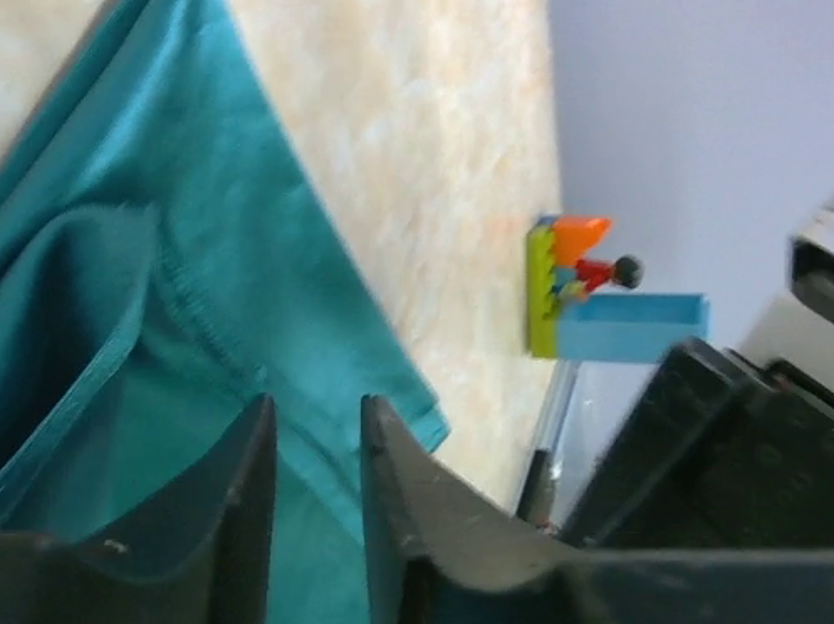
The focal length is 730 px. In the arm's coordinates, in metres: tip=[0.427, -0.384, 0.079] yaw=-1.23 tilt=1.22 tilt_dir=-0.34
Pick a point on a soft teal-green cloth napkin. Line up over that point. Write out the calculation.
Soft teal-green cloth napkin: at (220, 302)
Spot straight below the gripper: (129, 392)
Offset right in the image ≈ 0.036 m
Offset up in the image ≈ 0.021 m
Image right, in the arm's axes = (cos(yaw), sin(yaw)) = (cos(-1.23), sin(-1.23)) = (0.334, -0.942)
Image up, in the arm's axes = (-sin(yaw), cos(yaw)) = (0.942, 0.334)
Move = offset right × image right + offset up × image up = 0.036 × (0.334, -0.942) + 0.021 × (0.942, 0.334) = (0.032, -0.027) m
New position = tip + move = (0.427, -0.384) + (0.032, -0.027) = (0.459, -0.411) m
Distance to move = √(0.032² + (-0.027)²) = 0.042 m
Lined up already (within 0.02 m)? 0.042 ≥ 0.02, so no
